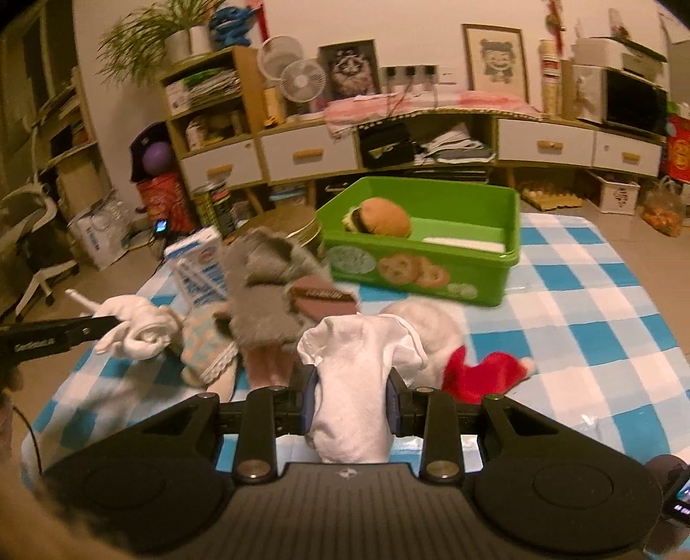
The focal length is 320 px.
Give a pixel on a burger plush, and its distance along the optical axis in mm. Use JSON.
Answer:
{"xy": [380, 218], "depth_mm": 358}

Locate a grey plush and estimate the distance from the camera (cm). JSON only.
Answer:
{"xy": [268, 297], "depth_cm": 22.8}

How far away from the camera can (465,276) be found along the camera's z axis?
11.89 inches

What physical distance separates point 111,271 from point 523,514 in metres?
1.852

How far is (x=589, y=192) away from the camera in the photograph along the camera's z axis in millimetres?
1150

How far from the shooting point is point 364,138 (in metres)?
1.089

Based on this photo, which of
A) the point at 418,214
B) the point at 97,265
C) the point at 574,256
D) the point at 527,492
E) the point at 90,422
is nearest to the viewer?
the point at 527,492

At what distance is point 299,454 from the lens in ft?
0.698

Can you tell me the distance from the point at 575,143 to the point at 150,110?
6.604 feet

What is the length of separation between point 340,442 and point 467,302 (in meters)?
0.250

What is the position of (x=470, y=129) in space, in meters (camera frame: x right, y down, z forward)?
(0.504, -0.701, 1.118)

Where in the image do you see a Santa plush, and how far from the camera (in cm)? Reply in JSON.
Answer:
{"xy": [475, 371], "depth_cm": 21.0}

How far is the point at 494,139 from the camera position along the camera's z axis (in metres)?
1.013

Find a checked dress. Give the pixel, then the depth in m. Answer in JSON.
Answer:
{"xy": [203, 345], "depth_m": 0.261}

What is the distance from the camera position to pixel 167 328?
0.237 metres

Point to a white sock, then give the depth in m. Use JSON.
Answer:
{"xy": [354, 388], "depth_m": 0.122}

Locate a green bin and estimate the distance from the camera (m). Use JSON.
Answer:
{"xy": [431, 259], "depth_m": 0.307}

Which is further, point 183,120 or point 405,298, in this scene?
point 183,120

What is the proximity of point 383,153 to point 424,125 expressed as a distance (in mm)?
262

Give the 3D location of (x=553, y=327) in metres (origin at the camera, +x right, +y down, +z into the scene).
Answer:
(0.203, 0.028, 0.269)

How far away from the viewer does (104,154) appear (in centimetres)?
138.0

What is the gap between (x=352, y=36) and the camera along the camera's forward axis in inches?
40.51

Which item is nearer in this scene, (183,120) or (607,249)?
(607,249)
